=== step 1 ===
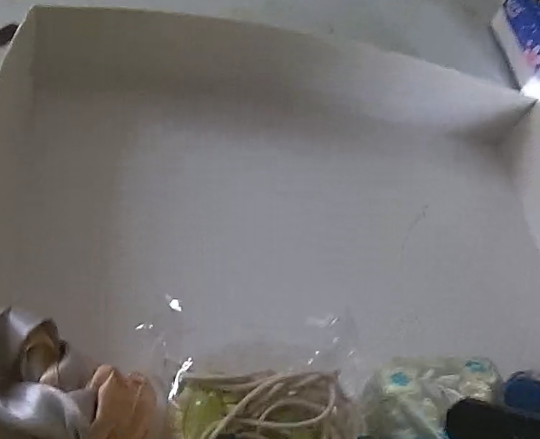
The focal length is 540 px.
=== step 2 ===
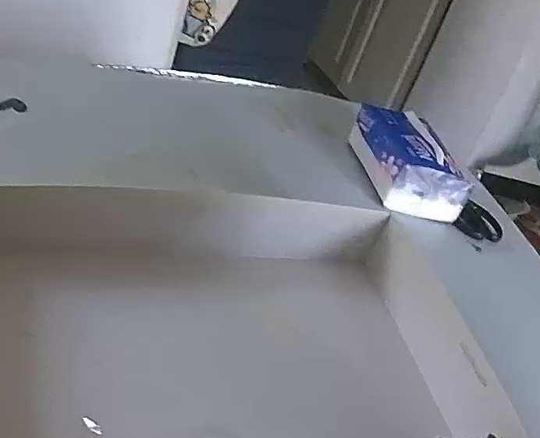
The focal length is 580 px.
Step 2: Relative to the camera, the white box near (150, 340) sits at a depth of 0.32 metres.
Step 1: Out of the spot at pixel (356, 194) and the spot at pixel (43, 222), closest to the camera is the spot at pixel (43, 222).
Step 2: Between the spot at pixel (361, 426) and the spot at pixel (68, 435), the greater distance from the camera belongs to the spot at pixel (361, 426).
